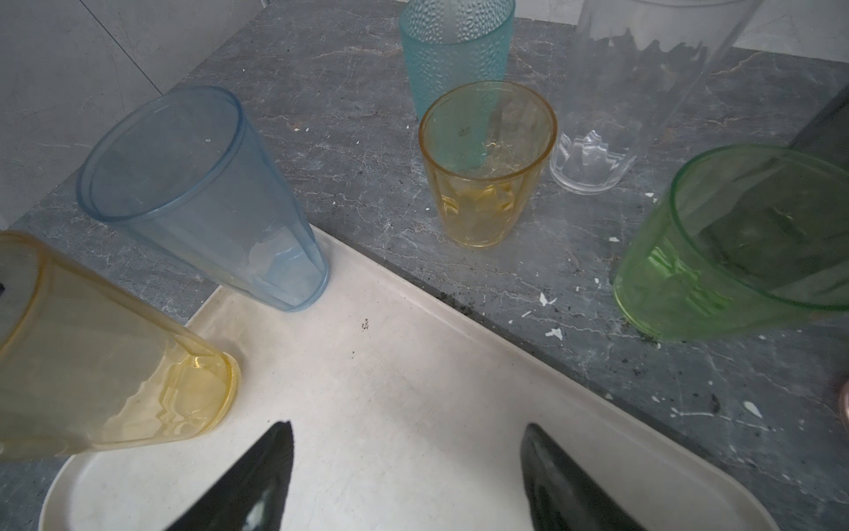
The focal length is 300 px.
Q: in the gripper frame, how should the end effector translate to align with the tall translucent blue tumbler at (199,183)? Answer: Move 8.4 cm left and 6.1 cm up.
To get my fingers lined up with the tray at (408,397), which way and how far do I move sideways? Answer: 0.4 cm right to line up with the tray at (408,397).
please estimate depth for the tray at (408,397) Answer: The camera is 20.7 cm from the tray at (408,397).
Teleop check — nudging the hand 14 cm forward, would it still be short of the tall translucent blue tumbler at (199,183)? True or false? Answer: false
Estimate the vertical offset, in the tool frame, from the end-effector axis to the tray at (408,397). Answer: The TCP, moving up or down in the tool frame to center on the tray at (408,397), needs to go 8.2 cm down.
